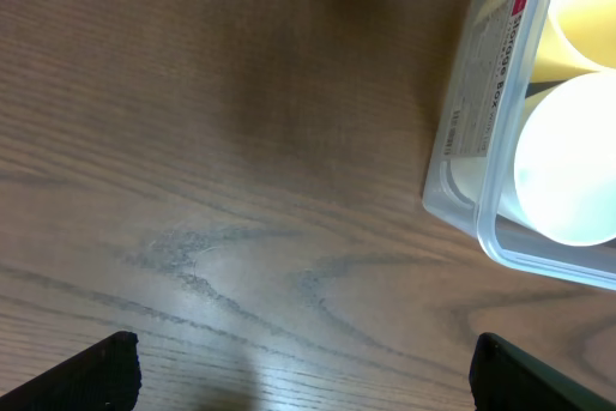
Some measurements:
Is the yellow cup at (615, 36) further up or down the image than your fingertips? up
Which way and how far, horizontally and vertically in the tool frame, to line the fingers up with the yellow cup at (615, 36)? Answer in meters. 0.153 right / 0.070 up
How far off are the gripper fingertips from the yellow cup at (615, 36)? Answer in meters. 0.217
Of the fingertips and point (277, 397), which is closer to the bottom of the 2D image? point (277, 397)
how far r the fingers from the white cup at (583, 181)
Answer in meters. 0.169
